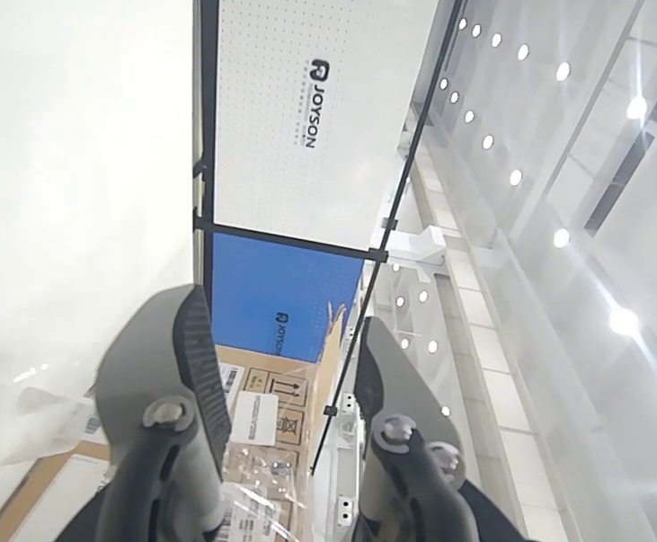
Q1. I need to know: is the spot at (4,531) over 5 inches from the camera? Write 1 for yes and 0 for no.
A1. 1

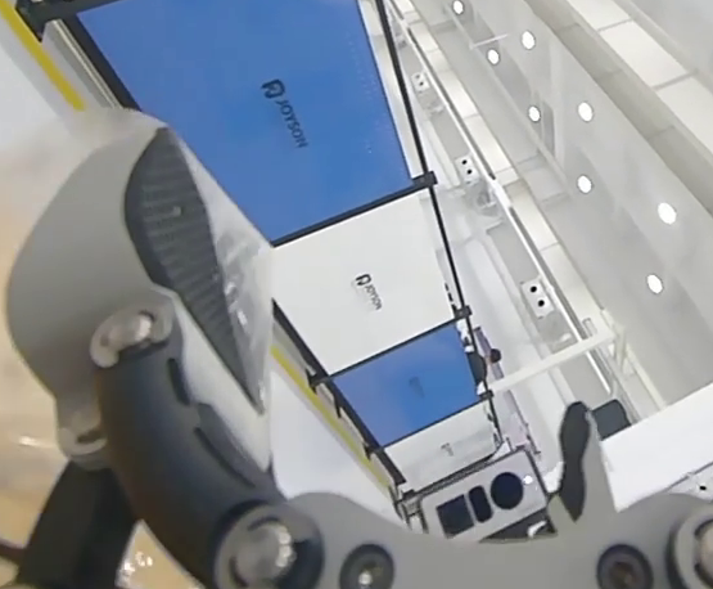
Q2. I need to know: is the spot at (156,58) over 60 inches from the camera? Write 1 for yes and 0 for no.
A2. 1

